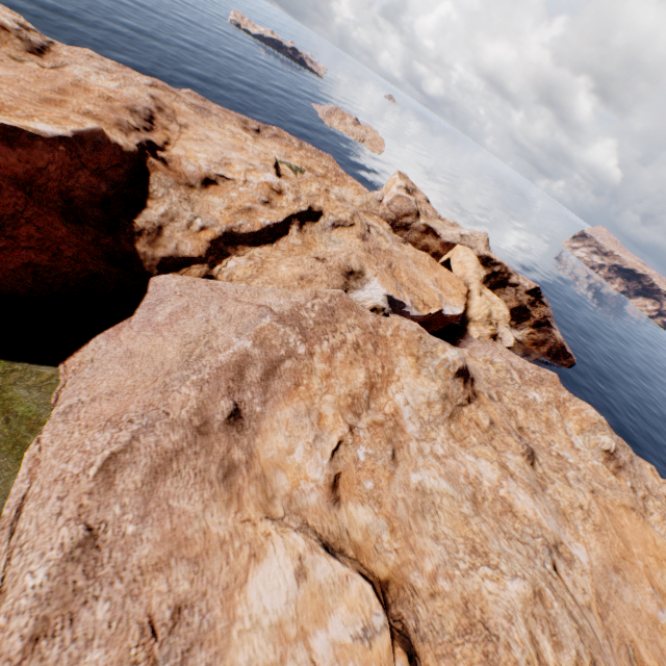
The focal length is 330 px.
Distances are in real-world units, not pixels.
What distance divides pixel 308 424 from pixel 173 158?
90.2ft

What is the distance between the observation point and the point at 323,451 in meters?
18.0

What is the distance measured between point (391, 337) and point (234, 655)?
21167mm

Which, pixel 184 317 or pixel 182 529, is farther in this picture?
pixel 184 317

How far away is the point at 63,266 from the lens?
18.5 m

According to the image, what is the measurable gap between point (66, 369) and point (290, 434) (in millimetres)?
11391

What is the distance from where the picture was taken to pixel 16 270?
17.0 m

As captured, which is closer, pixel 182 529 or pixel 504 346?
pixel 182 529

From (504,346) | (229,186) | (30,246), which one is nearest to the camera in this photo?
(30,246)

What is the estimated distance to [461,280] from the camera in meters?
48.6

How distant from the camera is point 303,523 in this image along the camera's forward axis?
14.9m

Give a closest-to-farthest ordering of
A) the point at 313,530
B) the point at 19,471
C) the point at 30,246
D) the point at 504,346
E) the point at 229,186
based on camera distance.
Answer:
1. the point at 19,471
2. the point at 313,530
3. the point at 30,246
4. the point at 229,186
5. the point at 504,346

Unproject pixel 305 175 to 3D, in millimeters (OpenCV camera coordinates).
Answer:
(-4366, -24959, 52719)

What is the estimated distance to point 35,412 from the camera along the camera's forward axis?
1384 cm

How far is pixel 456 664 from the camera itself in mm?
13500

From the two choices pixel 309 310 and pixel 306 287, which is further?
pixel 306 287

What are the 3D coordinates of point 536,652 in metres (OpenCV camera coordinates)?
(8.58, 13.50, 14.05)

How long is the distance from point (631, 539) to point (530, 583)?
45.4 feet

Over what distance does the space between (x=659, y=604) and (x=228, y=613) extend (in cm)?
2791

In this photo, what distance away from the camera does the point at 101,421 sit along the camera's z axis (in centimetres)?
1410

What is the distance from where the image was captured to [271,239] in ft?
105

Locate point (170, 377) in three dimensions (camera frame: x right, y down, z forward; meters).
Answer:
(-8.21, 2.23, 16.78)

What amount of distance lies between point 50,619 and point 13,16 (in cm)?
4643
